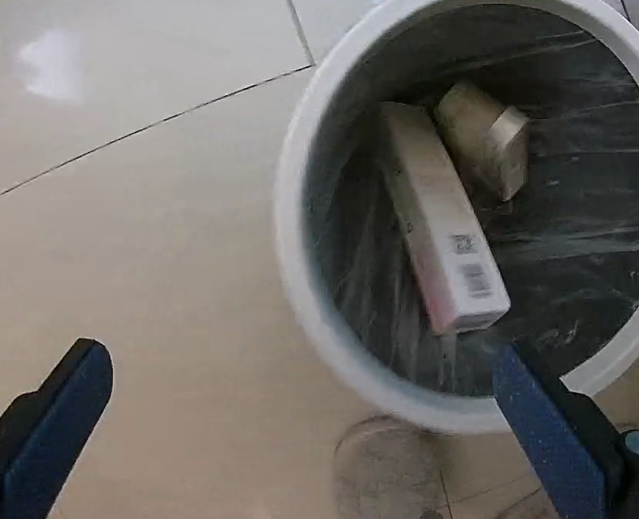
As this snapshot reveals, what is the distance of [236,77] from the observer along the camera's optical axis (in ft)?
1.454

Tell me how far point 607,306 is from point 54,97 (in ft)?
1.855

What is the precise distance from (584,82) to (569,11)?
0.186ft

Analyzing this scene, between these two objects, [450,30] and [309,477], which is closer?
[450,30]

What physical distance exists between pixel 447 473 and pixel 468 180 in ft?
1.340

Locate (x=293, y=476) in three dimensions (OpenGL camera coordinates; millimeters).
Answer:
(-30, -284, -559)

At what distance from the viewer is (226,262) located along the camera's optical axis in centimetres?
48.8

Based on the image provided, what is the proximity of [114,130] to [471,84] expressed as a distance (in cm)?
36.6

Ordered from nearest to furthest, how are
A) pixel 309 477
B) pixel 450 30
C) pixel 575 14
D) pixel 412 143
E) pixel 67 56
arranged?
pixel 575 14
pixel 450 30
pixel 412 143
pixel 67 56
pixel 309 477

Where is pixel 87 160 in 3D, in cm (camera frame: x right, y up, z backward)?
(-25.6, 10.5, -45.9)

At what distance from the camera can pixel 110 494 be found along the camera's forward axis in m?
0.573

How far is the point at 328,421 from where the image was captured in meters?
0.537

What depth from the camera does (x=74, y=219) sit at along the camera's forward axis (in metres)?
0.475

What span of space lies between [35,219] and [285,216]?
40.5 centimetres

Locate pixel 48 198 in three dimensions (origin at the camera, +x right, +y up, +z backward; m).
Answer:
(-0.313, 0.064, -0.469)

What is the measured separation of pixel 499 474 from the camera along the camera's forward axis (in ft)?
1.858

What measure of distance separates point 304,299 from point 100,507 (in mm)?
606

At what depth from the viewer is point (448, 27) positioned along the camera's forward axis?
0.798ft

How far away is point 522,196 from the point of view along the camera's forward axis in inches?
13.68

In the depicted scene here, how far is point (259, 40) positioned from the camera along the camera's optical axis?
1.423ft

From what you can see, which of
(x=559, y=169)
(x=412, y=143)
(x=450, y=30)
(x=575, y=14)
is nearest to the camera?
(x=575, y=14)

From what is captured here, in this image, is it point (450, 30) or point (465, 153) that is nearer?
point (450, 30)
